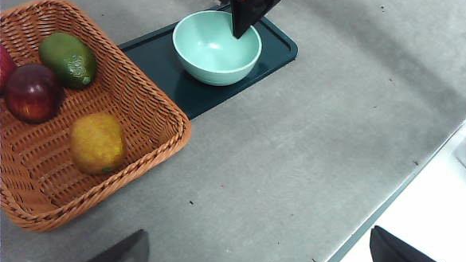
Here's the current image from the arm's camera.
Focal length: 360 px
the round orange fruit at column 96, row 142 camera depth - 38.6 cm
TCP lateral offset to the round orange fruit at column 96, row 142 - Left 17.5 cm
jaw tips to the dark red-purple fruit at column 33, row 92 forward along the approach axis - 29.1 cm
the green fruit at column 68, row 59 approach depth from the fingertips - 33.9 cm
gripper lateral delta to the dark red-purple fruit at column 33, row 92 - Left 25.1 cm
